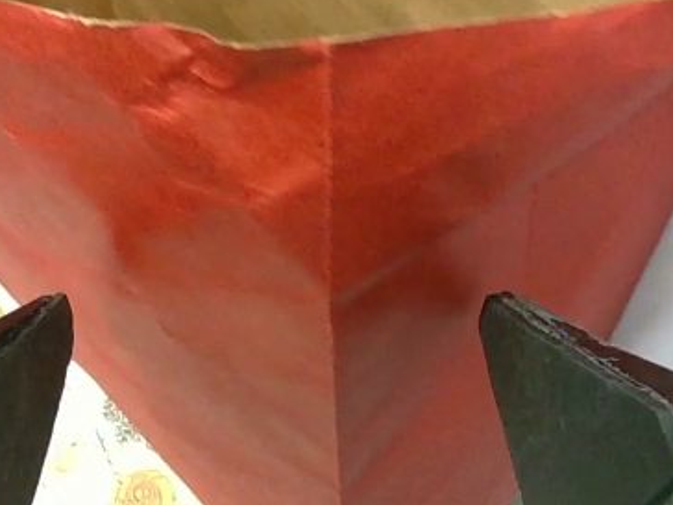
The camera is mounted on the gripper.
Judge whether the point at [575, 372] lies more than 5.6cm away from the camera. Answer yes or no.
yes

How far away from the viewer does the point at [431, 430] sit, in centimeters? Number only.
17.6

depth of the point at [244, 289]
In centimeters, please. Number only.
12.8

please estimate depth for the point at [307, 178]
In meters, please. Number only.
0.101

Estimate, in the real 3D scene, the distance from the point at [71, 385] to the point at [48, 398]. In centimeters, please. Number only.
23.8

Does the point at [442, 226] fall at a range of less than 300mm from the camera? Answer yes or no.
yes

